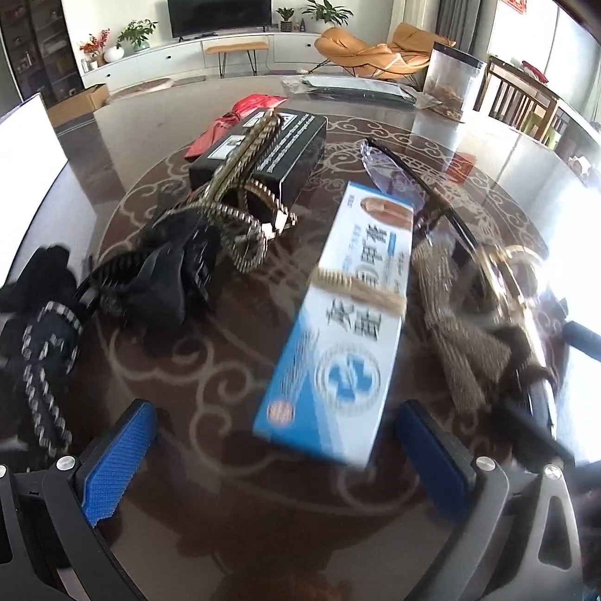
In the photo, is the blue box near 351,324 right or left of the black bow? right
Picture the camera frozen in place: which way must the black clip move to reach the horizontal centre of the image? right
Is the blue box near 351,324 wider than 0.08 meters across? no
